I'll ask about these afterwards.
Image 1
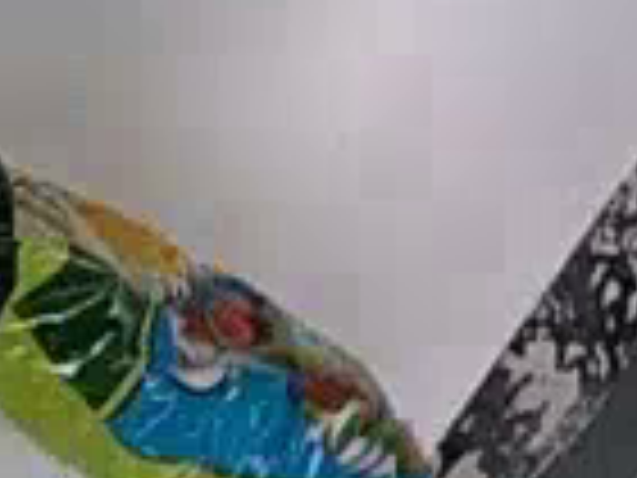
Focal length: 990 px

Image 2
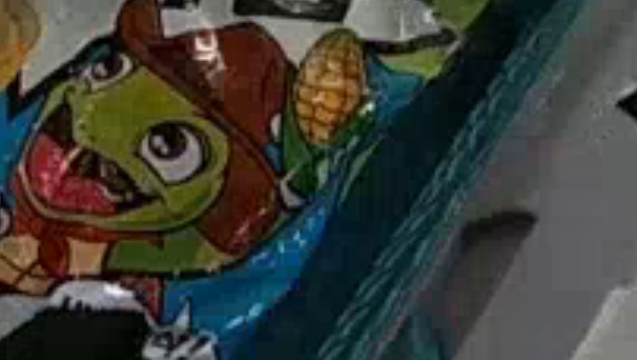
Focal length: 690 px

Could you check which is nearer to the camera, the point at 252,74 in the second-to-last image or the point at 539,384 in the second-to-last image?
point at 252,74 in the second-to-last image
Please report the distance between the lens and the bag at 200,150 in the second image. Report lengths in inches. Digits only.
7.2
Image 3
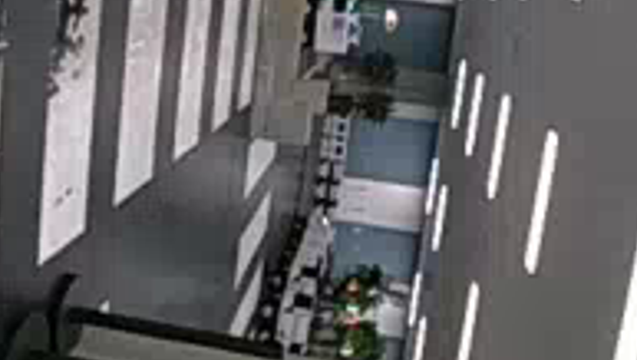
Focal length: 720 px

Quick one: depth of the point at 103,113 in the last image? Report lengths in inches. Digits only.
114.3
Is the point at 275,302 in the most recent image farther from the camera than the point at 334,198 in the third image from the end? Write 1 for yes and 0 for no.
1
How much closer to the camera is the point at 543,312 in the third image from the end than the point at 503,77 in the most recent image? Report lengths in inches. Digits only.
279.8
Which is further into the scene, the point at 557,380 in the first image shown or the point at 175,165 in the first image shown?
point at 557,380 in the first image shown
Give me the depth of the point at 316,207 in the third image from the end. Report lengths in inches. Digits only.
17.4
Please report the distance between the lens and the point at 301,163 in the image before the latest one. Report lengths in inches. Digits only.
7.5
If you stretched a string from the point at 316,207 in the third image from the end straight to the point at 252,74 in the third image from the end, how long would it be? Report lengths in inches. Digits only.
2.8
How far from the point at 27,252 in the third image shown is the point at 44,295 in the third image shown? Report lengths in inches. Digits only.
10.4
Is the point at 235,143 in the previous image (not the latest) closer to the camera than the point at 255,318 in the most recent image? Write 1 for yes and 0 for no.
1
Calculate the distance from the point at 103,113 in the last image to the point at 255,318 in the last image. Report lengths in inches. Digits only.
264.6
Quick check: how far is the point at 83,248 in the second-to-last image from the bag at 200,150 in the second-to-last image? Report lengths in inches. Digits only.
1.5
